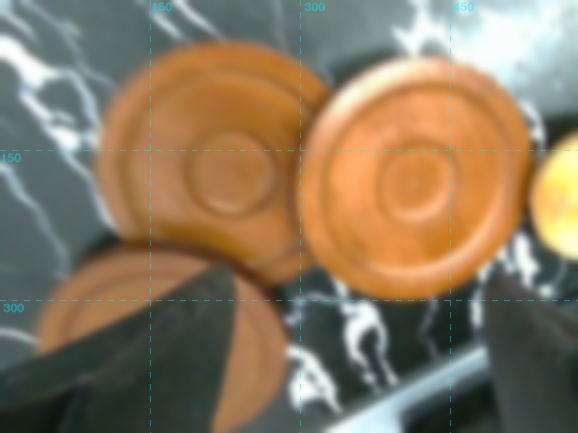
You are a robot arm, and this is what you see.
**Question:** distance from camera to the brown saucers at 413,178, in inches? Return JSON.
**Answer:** {"value_in": 9.9}

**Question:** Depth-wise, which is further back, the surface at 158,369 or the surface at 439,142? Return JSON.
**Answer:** {"value": "surface at 439,142"}

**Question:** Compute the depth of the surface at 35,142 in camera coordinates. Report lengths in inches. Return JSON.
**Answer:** {"value_in": 10.1}

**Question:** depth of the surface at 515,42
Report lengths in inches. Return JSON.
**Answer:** {"value_in": 9.6}

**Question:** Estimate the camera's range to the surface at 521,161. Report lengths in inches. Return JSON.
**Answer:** {"value_in": 9.8}

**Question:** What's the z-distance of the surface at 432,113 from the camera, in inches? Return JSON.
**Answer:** {"value_in": 9.4}

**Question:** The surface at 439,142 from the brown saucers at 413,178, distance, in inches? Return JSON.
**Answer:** {"value_in": 0.8}

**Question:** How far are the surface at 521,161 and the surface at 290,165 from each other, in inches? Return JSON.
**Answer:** {"value_in": 4.1}

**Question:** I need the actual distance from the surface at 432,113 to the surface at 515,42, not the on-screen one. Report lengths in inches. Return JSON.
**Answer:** {"value_in": 2.1}

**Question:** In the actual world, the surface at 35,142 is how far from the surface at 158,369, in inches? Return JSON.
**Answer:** {"value_in": 7.3}

